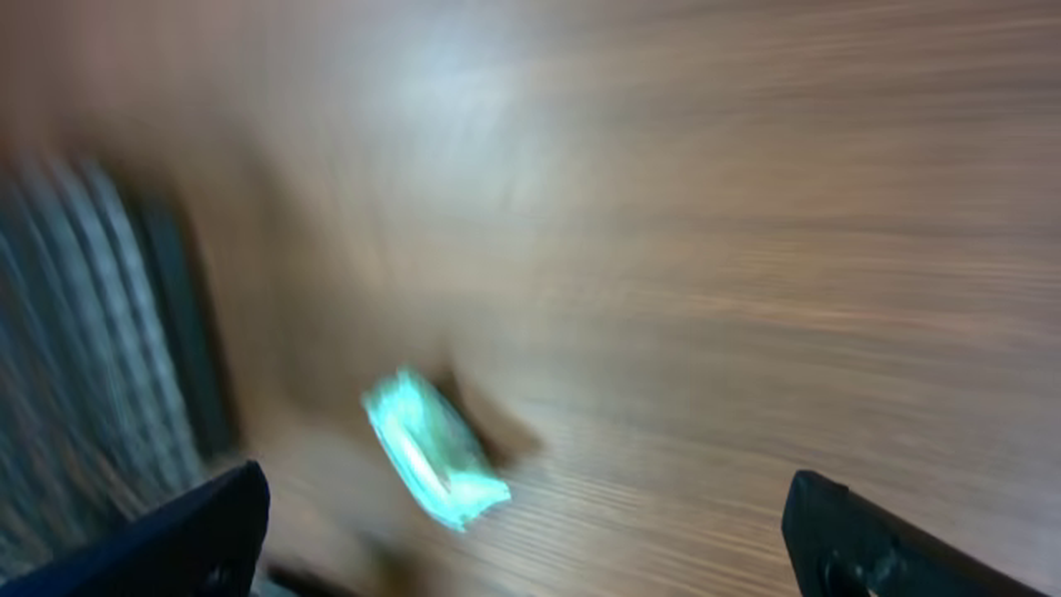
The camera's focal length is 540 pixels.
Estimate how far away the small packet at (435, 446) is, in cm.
40.0
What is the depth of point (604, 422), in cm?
36.2
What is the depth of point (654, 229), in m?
0.312
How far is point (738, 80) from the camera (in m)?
0.271
